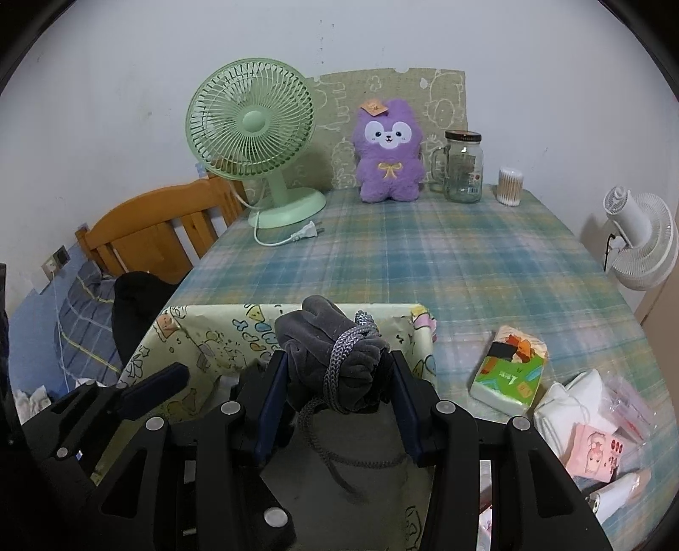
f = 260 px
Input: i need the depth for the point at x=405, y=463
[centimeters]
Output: 14.7 cm
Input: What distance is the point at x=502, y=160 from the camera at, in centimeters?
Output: 46.6 cm
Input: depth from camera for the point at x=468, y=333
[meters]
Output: 0.233 m
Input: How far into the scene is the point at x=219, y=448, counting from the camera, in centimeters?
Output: 5.6 cm
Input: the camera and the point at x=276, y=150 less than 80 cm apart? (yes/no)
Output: Yes
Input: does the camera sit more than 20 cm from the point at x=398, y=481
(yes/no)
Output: No
